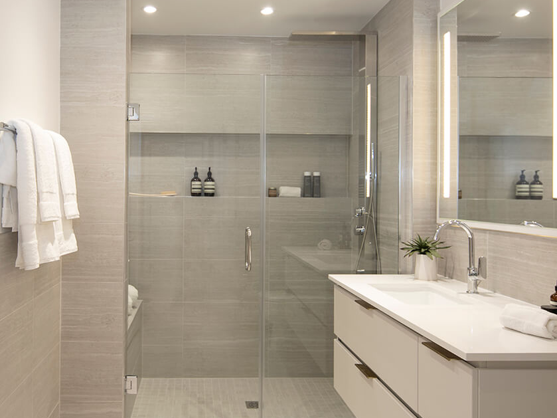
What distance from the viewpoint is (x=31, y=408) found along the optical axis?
6.07 ft

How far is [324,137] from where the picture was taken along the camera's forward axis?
2.71m

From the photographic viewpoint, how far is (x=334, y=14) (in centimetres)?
319

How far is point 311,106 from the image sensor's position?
2703mm

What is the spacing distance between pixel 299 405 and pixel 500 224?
135 centimetres

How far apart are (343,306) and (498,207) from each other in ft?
2.56

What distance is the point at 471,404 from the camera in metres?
1.37

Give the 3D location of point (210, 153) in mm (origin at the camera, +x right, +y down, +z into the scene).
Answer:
(-367, -292, 2595)

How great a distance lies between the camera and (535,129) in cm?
207

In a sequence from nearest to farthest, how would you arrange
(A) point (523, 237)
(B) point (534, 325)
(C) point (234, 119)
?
(B) point (534, 325)
(A) point (523, 237)
(C) point (234, 119)

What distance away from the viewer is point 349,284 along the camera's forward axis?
236 centimetres

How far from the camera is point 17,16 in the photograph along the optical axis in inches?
68.6

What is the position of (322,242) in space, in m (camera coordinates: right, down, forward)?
(0.22, 0.18, 2.73)

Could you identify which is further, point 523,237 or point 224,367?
point 224,367

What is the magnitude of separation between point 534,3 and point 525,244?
906mm

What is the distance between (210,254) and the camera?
2625 mm

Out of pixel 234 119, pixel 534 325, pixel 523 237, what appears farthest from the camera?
pixel 234 119

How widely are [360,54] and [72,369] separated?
8.53 ft

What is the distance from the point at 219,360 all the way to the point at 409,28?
2.02 m

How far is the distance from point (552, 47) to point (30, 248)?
6.46ft

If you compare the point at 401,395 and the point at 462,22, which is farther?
the point at 462,22

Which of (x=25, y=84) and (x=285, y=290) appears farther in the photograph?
(x=285, y=290)

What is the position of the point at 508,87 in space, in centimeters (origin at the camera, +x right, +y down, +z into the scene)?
(92, -49, 222)
